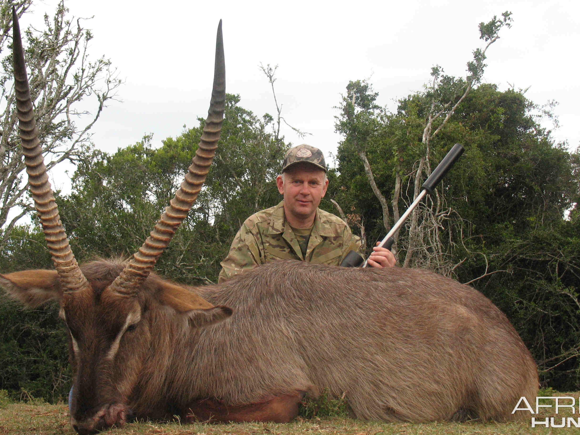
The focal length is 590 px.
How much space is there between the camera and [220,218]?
636 inches

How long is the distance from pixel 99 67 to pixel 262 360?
973 cm

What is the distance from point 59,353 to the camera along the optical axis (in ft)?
42.1

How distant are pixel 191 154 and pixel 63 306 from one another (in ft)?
53.2

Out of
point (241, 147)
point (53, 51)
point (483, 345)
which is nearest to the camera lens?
point (483, 345)

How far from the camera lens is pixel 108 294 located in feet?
13.2

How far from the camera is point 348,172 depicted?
54.4ft

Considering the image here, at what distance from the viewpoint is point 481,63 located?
15.6 m

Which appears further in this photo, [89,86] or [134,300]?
[89,86]

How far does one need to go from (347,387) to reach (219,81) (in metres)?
2.56

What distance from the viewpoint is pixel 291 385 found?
14.6ft

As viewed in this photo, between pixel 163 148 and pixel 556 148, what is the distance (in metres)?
12.7

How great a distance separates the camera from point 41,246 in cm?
1361

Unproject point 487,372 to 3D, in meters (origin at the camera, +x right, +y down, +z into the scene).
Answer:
(1.67, 1.31, 5.03)

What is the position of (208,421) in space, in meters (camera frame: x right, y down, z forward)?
(-0.59, 1.48, 4.27)

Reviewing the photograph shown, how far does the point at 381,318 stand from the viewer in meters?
4.96

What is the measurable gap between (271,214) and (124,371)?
360cm

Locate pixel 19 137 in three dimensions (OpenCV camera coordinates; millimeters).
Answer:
(-5168, -1524, 11164)

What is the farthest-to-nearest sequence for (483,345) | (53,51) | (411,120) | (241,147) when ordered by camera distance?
(241,147) → (411,120) → (53,51) → (483,345)

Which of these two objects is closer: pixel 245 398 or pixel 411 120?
pixel 245 398

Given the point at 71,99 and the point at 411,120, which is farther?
the point at 411,120

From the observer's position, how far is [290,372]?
4524 millimetres

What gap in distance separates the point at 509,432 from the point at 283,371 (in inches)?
64.3
